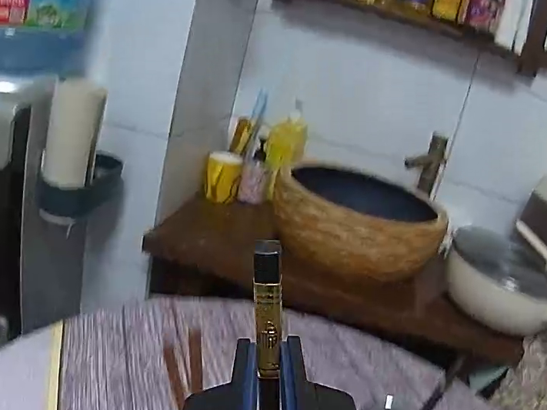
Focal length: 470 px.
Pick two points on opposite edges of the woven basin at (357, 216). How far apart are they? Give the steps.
True size ≈ 35.8 cm
Edges: (270, 201), (439, 250)
Size in the image = √((439 − 270)² + (250 − 201)²) = 176 px
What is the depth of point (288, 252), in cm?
96.8
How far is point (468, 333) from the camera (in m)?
0.836
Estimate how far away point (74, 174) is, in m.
0.735
